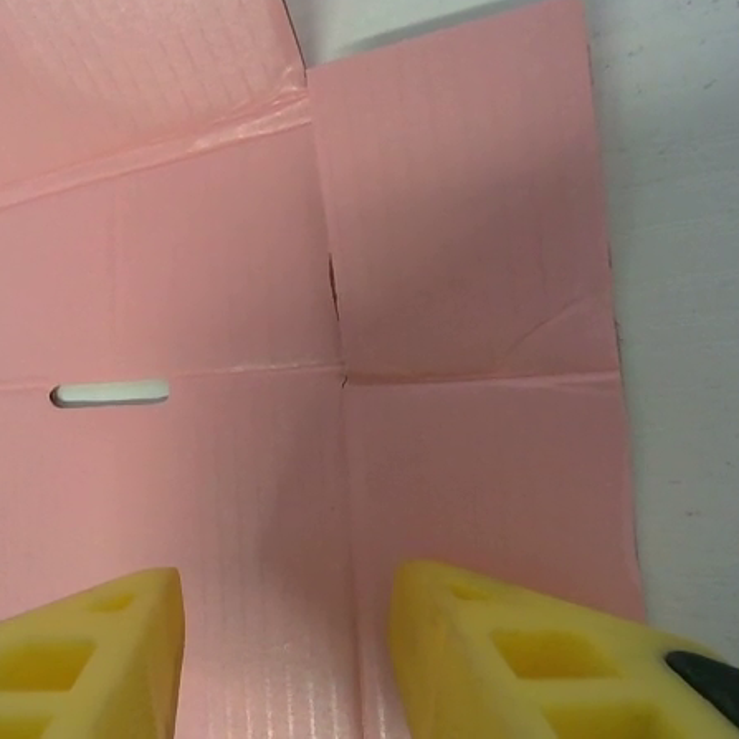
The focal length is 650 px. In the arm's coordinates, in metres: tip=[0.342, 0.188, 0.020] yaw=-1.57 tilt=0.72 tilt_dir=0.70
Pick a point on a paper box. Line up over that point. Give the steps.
Paper box: pixel (209, 293)
Where the gripper would land: (294, 582)
Gap right in the image ~ -0.015 m
Gap up in the image ~ 0.044 m
Image right, in the arm's axes = (cos(yaw), sin(yaw)) = (cos(-1.57), sin(-1.57)) = (0.001, -1.000)
Image up, in the arm's axes = (-sin(yaw), cos(yaw)) = (1.000, 0.001)
Move = gap right * image right + gap up * image up = -0.015 * (0.001, -1.000) + 0.044 * (1.000, 0.001) = (0.044, 0.015) m
Goal = tip + move = (0.342, 0.188) + (0.044, 0.015) = (0.386, 0.203) m
Distance to move = sqrt(0.044**2 + 0.015**2) = 0.046 m
Lined up to begin with (within 0.02 m)? 0.046 >= 0.02, so no
